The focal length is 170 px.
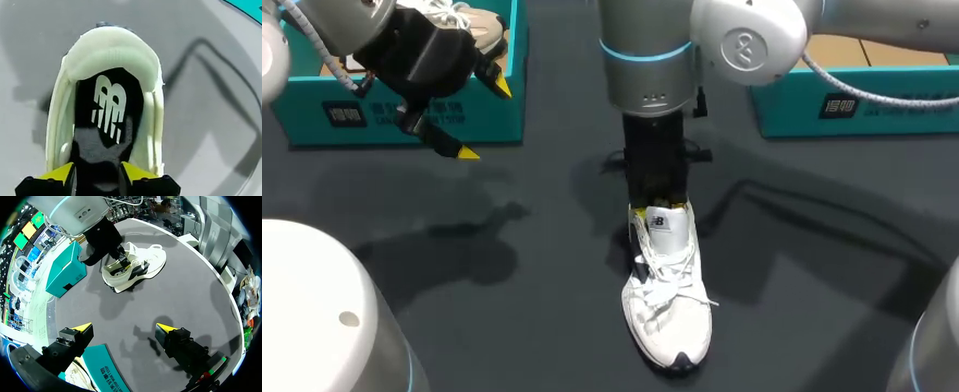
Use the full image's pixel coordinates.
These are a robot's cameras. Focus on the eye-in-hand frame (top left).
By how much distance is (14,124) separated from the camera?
0.530ft

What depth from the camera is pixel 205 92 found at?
8.96 inches

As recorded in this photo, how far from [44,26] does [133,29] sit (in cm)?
10.5

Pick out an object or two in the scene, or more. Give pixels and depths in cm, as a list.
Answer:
- black insole (106, 112): 14.6 cm

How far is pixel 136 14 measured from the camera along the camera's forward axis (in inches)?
7.34

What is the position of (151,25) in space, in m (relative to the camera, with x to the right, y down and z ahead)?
(0.028, -0.089, 0.193)

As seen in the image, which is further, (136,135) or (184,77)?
(184,77)

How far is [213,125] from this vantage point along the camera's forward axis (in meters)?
0.241

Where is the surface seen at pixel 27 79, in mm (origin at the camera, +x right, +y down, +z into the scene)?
(-115, -22, 161)

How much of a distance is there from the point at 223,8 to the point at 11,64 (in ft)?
1.088

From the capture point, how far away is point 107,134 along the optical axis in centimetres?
14.7

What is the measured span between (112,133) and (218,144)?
0.673ft

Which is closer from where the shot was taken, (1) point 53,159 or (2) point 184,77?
(1) point 53,159

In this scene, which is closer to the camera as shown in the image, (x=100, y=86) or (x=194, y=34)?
(x=100, y=86)

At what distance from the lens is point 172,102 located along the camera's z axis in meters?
0.214

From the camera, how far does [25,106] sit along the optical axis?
0.537 feet

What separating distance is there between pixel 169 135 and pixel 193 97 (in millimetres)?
62

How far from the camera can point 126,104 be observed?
0.476ft
